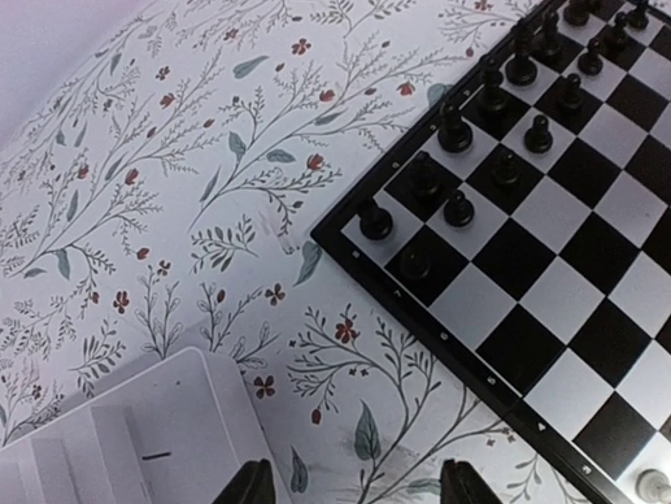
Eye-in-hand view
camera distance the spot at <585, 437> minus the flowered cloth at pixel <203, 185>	-13.7 centimetres
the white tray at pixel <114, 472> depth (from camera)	23.3 centimetres
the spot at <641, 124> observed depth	20.1 centimetres
